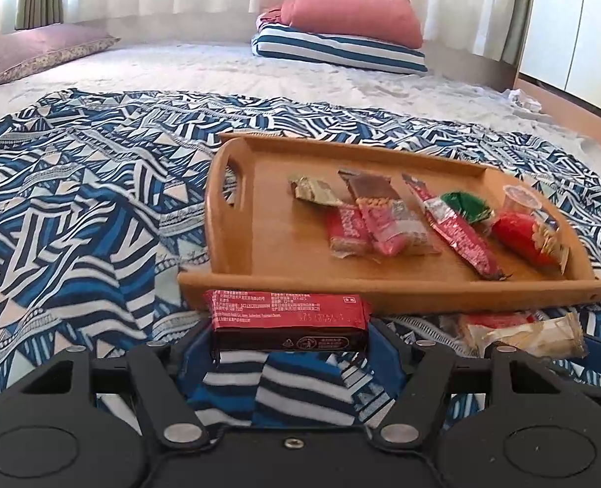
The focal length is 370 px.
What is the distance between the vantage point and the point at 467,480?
45 millimetres

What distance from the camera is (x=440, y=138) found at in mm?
573

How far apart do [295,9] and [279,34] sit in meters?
0.132

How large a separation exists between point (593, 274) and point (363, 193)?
0.242m

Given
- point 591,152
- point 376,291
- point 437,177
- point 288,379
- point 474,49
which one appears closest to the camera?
point 288,379

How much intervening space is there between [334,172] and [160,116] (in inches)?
11.38

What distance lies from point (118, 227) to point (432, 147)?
1.550 ft

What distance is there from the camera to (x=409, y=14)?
1178 mm

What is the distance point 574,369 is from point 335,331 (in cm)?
19.7

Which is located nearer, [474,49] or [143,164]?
[143,164]

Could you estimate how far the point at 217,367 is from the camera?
0.183m

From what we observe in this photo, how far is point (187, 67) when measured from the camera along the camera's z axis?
87.1 centimetres

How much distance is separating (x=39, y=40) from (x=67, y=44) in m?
0.116

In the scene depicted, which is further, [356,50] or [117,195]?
[356,50]

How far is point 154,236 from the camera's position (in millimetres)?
253

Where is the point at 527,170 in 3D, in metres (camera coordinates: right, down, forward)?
(0.404, -0.129, 0.557)

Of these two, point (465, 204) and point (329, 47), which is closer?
point (465, 204)

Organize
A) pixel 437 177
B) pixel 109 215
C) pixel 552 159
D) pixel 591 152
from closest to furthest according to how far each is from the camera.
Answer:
pixel 109 215
pixel 437 177
pixel 552 159
pixel 591 152

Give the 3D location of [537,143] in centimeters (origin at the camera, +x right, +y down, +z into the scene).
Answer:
(55.2, -23.0, 70.6)

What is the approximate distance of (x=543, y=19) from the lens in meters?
1.140

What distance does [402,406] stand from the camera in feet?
0.227

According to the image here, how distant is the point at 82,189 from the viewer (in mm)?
305

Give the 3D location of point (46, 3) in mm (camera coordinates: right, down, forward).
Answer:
(-1072, -1015, 1026)
